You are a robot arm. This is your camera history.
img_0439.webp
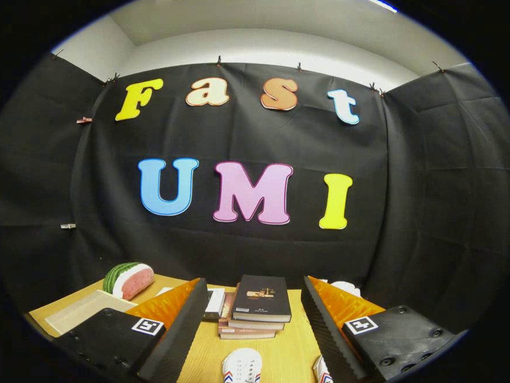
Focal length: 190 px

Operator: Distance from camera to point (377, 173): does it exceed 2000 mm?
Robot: No
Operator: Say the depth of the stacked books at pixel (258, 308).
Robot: 427 mm
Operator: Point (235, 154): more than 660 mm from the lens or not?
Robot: Yes
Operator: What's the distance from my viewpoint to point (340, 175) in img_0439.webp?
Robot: 939 mm
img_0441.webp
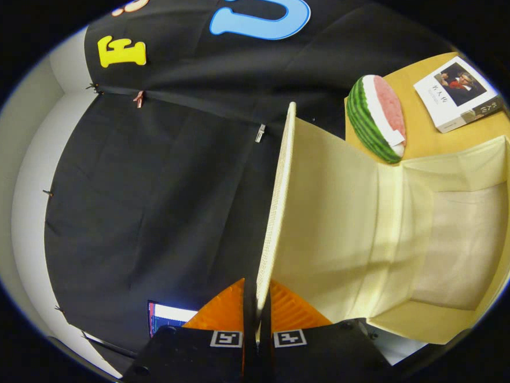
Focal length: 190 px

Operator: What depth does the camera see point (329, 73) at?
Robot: 578 mm
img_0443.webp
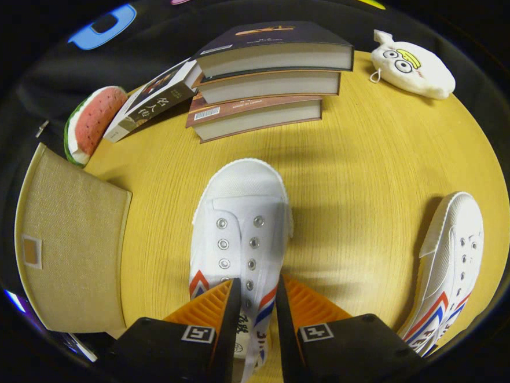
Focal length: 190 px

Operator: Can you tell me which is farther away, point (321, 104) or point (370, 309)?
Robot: Point (321, 104)
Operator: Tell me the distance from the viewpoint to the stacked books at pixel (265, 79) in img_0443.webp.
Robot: 180 mm
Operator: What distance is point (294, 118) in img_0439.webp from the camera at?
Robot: 946 mm
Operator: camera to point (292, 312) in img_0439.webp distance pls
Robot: 536 mm
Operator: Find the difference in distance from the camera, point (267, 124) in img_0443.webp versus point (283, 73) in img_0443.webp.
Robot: 71 mm
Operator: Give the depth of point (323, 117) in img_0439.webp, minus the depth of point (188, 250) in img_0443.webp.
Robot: 756 mm
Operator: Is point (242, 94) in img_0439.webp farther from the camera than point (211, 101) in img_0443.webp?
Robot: Yes
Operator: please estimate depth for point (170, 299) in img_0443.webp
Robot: 183 mm
